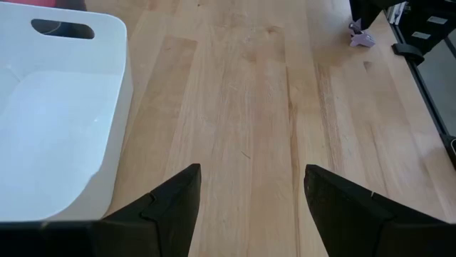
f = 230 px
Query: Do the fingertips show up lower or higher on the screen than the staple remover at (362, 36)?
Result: lower
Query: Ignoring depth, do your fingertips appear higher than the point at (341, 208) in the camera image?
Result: yes
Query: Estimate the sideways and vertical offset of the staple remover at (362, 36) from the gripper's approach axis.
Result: right by 22.4 cm / up by 7.5 cm
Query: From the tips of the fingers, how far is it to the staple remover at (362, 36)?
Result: 41.7 cm
